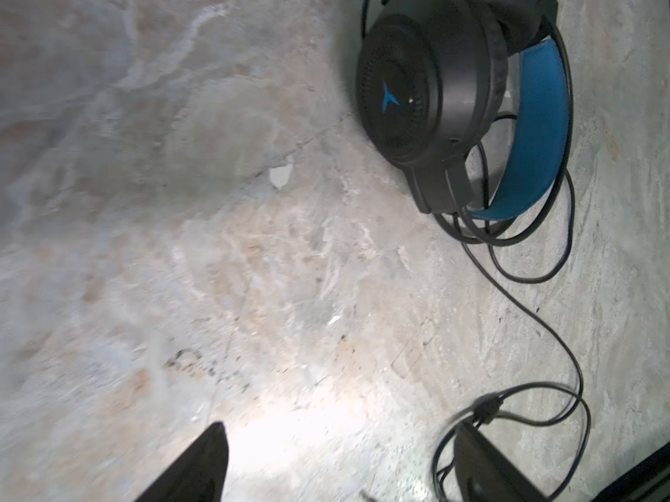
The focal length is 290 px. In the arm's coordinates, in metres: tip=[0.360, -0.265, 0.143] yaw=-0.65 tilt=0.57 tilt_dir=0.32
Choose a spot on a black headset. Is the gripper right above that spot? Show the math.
Black headset: pixel (440, 95)
Spot straight below the gripper: (274, 336)
Error right in the image ≈ 0.079 m
Error up in the image ≈ 0.139 m
Image right, in the arm's axes = (cos(yaw), sin(yaw)) = (cos(-0.65), sin(-0.65)) = (0.796, -0.605)
Image up, in the arm's axes = (-sin(yaw), cos(yaw)) = (0.605, 0.796)
Move = error right * image right + error up * image up = 0.079 * (0.796, -0.605) + 0.139 * (0.605, 0.796) = (0.147, 0.063) m
New position = tip + move = (0.360, -0.265) + (0.147, 0.063) = (0.507, -0.202) m
Distance to move = sqrt(0.147^2 + 0.063^2) = 0.160 m
Lined up (within 0.02 m)? 0.160 >= 0.02, so no
